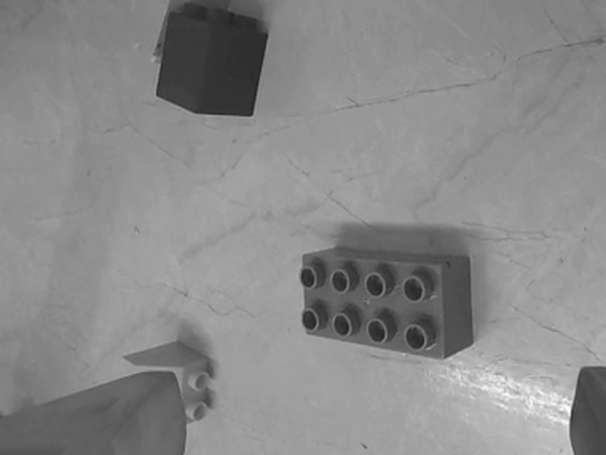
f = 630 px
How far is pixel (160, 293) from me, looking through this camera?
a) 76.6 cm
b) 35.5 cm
b)
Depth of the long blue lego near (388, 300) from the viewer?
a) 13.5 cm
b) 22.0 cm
b)
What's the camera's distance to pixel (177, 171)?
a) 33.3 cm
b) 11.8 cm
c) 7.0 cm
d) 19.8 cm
a)
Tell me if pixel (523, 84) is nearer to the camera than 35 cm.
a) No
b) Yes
b)
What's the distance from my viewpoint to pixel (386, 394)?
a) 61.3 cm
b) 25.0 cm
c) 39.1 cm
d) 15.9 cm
b)
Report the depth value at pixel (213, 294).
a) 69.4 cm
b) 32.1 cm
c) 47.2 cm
b)
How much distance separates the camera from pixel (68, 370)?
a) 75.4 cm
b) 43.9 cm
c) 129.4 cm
b)
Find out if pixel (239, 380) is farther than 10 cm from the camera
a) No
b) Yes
b)
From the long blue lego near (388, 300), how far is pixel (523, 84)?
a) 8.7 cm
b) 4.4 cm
a)
